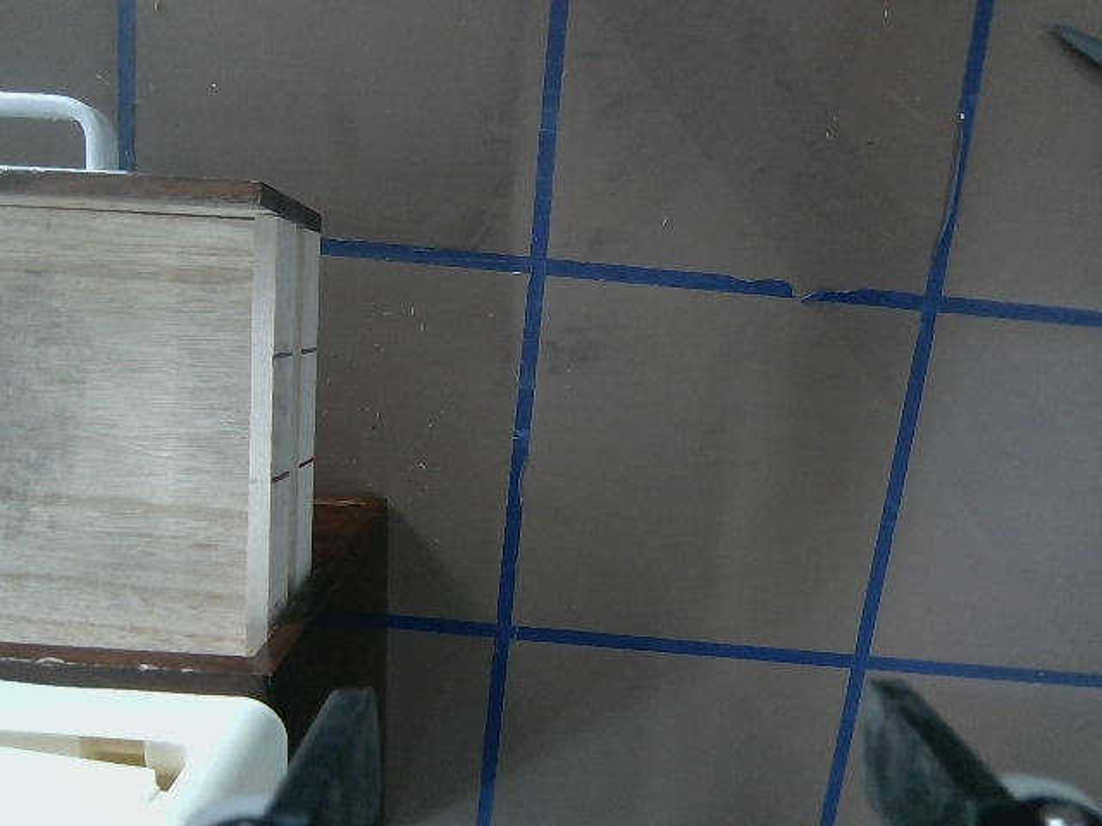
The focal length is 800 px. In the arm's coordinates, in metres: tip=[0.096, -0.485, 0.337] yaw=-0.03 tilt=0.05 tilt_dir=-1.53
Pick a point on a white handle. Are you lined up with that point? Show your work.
White handle: pixel (18, 104)
Going straight down, the gripper lands at: (576, 426)
Error right in the picture ≈ -0.227 m
Error up in the picture ≈ 0.163 m
Picture right, in the arm's axes = (cos(yaw), sin(yaw)) = (cos(-0.03), sin(-0.03)) = (1.000, -0.030)
Picture up, in the arm's axes = (-sin(yaw), cos(yaw)) = (0.030, 1.000)
Move = error right × picture right + error up × picture up = -0.227 × (1.000, -0.030) + 0.163 × (0.030, 1.000) = (-0.222, 0.170) m
New position = tip + move = (0.096, -0.485) + (-0.222, 0.170) = (-0.126, -0.315) m
Distance to move = √((-0.222)² + 0.170²) = 0.280 m
Lined up (within 0.02 m)? 0.280 ≥ 0.02, so no
